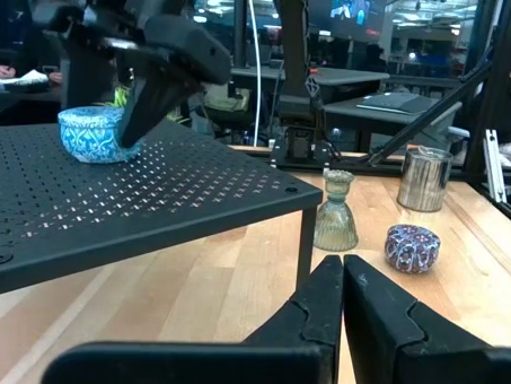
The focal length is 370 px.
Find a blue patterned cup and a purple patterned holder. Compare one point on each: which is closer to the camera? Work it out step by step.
Blue patterned cup: pixel (88, 123), depth ≈ 28.1 cm
Purple patterned holder: pixel (413, 242), depth ≈ 41.6 cm
Compare the depths: 28.1 < 41.6
Closer: blue patterned cup
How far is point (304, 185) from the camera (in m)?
0.28
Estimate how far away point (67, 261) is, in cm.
17.4
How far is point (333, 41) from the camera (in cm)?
147.8
